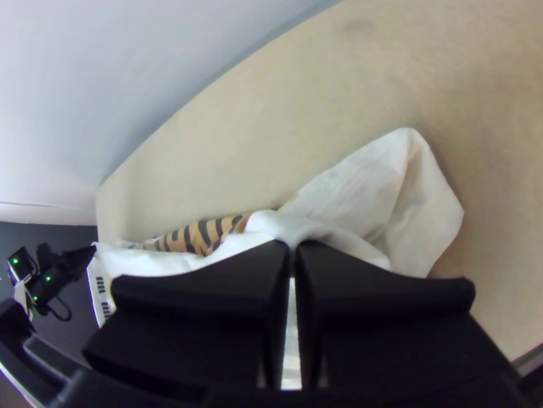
Is the point at 213,45 more than 7 inches from where the picture was taken? (yes/no)
Yes
Find the depth of the point at 103,87.
12.4 inches
i need the depth for the point at 510,141
4.6 inches
Please give distance of the point at 89,159 from the point at 103,87.
11.8 inches
What's the distance between the point at 130,196 and the point at 412,66?
21.2 inches
Is the point at 89,159 nearer to the point the photo was taken from than the point at 412,66? (yes/no)
No
Kindly provide the distance between the point at 213,45 and the point at 285,20.
3.9 inches
Can you tell how far the point at 285,20 is from the camera?
10.2 inches
